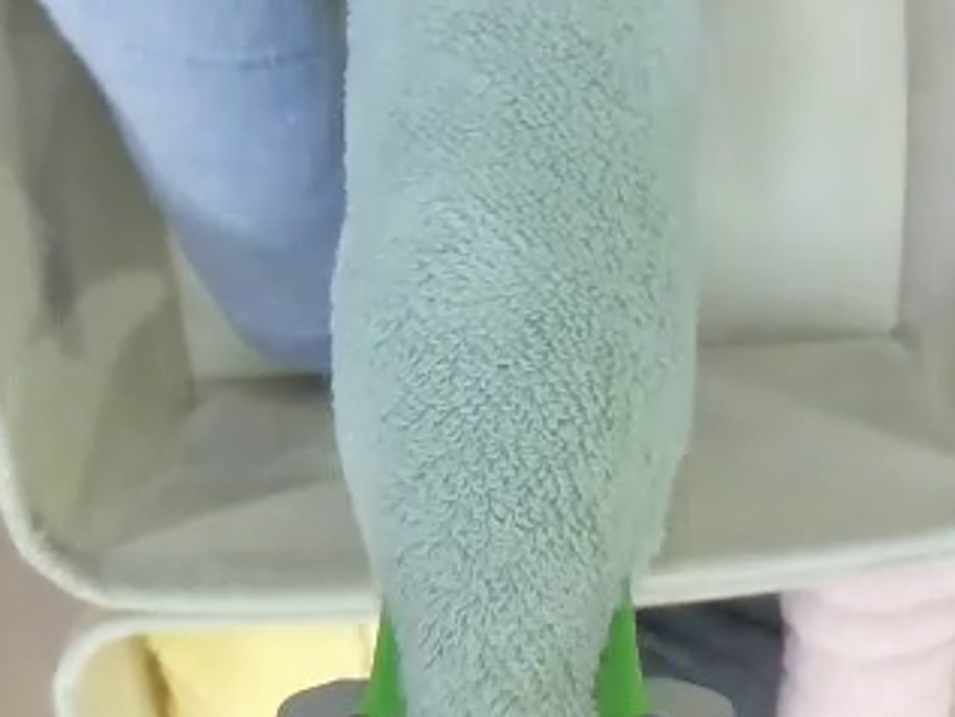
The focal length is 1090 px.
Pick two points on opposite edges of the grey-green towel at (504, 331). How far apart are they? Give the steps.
Actual span ≈ 4.8 cm
Endpoints: (332, 331), (694, 331)
Apparent span = 694 - 332 = 362 px
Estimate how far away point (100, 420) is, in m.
0.302
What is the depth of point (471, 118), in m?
0.142
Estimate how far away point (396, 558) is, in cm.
11.6
